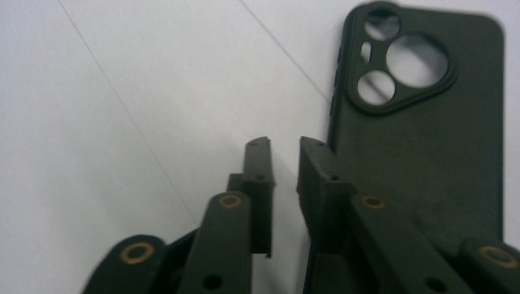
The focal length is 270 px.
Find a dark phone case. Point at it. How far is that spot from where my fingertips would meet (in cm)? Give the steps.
Where the fingertips would meet: at (280, 162), depth ≈ 11.2 cm
Dark phone case: at (416, 146), depth ≈ 12.3 cm
Ahead = object depth − fingertip depth = 12.3 − 11.2 = 1.1 cm
Right of the fingertips ≈ 6.4 cm
Down from the fingertips ≈ -0.7 cm
Total distance = √(ahead² + right² + down²) = √(1.1² + 6.4² + (-0.7)²) = 6.5 cm
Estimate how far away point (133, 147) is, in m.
0.146
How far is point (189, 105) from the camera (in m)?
0.149
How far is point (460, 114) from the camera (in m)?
0.125
